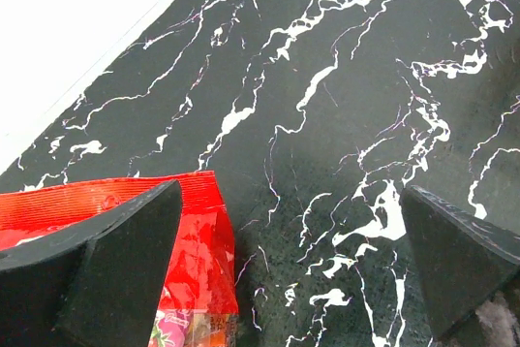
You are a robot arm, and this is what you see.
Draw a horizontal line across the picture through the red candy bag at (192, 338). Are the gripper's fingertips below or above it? Above
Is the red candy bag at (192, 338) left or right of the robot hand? Left
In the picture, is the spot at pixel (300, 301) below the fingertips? Yes
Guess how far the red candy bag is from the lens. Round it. 16cm
